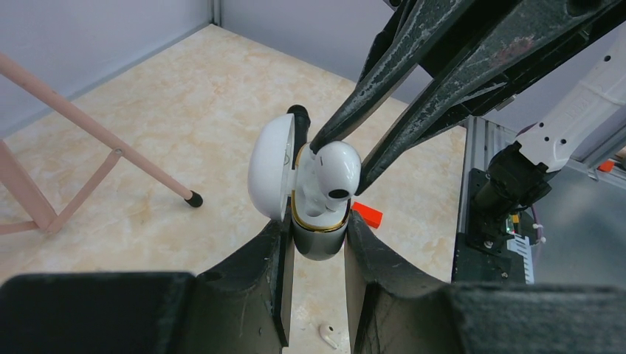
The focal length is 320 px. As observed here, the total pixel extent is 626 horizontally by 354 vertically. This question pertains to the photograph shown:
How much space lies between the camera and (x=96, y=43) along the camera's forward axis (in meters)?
0.60

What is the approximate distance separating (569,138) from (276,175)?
0.47 meters

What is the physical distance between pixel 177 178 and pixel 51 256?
0.18 metres

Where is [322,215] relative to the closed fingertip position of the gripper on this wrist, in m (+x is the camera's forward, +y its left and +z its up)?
(-0.032, -0.002, 0.005)

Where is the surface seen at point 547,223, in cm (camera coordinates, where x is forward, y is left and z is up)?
(60.3, -43.8, -8.9)

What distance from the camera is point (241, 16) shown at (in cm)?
85.9

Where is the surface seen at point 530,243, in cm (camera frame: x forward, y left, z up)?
(56.0, -37.6, -11.8)

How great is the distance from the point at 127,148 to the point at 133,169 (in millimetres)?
168

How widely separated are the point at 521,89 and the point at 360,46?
721 mm

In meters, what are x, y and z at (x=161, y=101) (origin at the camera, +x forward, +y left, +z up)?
(0.606, 0.300, 0.144)

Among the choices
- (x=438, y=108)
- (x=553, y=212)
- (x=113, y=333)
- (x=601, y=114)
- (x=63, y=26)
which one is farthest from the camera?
(x=553, y=212)

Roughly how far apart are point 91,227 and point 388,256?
46.3 cm

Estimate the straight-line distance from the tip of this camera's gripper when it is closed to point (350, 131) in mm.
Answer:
58

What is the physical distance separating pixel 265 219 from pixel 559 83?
0.69 metres

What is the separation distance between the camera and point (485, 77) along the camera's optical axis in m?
0.09

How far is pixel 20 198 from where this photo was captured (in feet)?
1.08

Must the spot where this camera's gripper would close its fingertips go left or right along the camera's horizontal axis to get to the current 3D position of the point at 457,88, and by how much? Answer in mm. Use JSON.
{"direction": "right", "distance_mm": 41}

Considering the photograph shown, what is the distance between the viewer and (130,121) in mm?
555

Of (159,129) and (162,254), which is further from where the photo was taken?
(159,129)

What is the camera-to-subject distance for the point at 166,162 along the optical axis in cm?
51.4

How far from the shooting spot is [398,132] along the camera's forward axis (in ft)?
0.32

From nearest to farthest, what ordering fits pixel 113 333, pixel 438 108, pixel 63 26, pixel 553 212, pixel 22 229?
pixel 113 333
pixel 438 108
pixel 22 229
pixel 63 26
pixel 553 212

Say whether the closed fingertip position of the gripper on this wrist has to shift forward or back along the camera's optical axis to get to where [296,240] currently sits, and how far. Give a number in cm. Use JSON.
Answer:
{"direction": "back", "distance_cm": 2.3}

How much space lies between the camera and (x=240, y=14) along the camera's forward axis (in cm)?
85.7

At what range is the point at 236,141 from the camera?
0.58m

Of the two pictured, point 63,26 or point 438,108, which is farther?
point 63,26

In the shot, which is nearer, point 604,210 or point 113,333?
point 113,333
